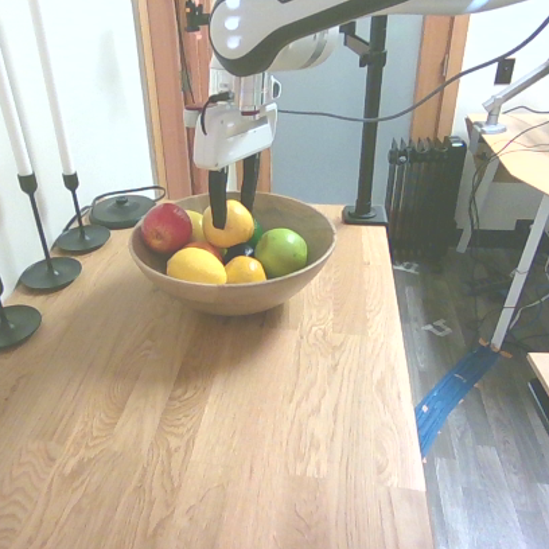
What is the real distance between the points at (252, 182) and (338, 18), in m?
0.345
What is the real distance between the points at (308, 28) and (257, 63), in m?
0.070
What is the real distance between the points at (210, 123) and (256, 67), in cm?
11.5
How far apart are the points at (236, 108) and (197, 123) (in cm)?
6.5
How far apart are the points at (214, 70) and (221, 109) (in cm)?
6.0
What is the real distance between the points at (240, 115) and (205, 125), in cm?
7.1
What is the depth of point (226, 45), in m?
0.588
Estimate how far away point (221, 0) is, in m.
0.585
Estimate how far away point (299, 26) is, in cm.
54.2
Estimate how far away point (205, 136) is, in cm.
69.6
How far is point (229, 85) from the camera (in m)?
0.714
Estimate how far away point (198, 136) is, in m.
0.701
